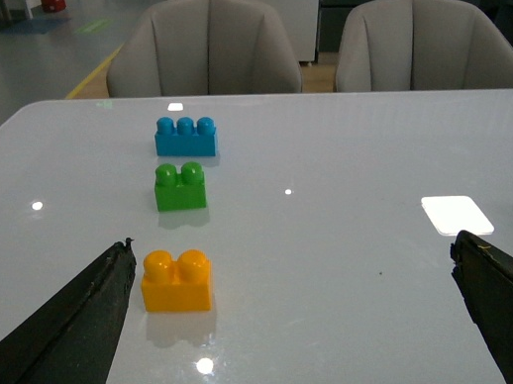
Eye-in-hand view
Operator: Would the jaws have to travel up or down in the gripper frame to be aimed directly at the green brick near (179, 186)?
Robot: Down.
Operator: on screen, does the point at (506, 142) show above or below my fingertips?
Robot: Above.
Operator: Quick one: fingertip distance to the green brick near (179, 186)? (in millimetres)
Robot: Roughly 409 mm.
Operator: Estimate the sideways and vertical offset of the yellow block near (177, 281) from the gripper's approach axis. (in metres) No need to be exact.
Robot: Left by 0.07 m; down by 0.22 m.
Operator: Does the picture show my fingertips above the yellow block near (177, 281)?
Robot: Yes.
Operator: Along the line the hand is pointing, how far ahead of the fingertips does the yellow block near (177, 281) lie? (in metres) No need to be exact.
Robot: Roughly 0.18 m.
